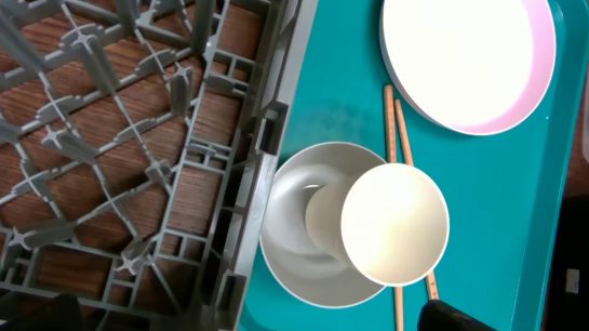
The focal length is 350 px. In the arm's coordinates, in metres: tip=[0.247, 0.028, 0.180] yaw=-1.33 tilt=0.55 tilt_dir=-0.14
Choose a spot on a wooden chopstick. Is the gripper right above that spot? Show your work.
Wooden chopstick: pixel (431, 286)
Where the gripper would land: (199, 244)
Gap right in the image: about 0.210 m
Gap up in the image: about -0.042 m
Image right, in the arm's axes = (cos(yaw), sin(yaw)) = (cos(-1.33), sin(-1.33)) = (0.238, -0.971)
Image up, in the arm's axes = (-sin(yaw), cos(yaw)) = (0.971, 0.238)
Move = gap right * image right + gap up * image up = 0.210 * (0.238, -0.971) + (-0.042) * (0.971, 0.238) = (0.009, -0.214) m
Goal = tip + move = (0.247, 0.028) + (0.009, -0.214) = (0.256, -0.186) m
Length of the move = sqrt(0.009^2 + (-0.214)^2) = 0.214 m
Lined up (within 0.02 m)? 0.214 >= 0.02, so no
